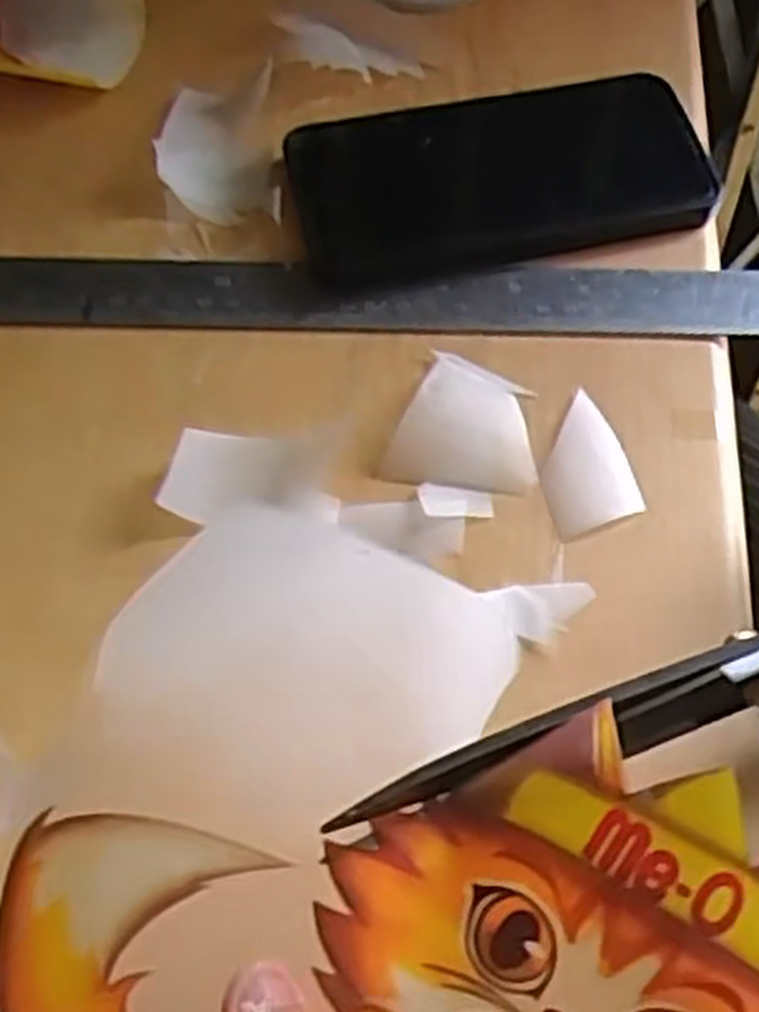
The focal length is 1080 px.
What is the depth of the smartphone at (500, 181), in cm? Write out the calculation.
Edge pixels: (294, 215), (706, 151)
Physical span across the line of sight: about 15.9 cm
Span in the image = sqrt((706 - 294)^2 + (215 - 151)^2) = 417 px
Depth = focal length * physical span / span in the image = 1080 * 15.9 / 417 = 41.2 cm
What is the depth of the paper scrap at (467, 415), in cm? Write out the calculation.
Edge pixels: (378, 468), (537, 468)
Physical span across the line of sight: about 5.2 cm
Span in the image = 537 - 378 = 159 px
Depth = focal length * physical span / span in the image = 1080 * 5.2 / 159 = 35.3 cm
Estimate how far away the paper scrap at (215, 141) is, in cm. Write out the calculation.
Edge pixels: (270, 57), (270, 213)
Physical span across the line of sight: about 5.9 cm
Span in the image = 213 - 57 = 156 px
Depth = focal length * physical span / span in the image = 1080 * 5.9 / 156 = 40.8 cm
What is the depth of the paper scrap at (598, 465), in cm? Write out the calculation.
Edge pixels: (574, 390), (627, 519)
Physical span across the line of sight: about 4.6 cm
Span in the image = sqrt((627 - 574)^2 + (519 - 390)^2) = 139 px
Depth = focal length * physical span / span in the image = 1080 * 4.6 / 139 = 35.7 cm
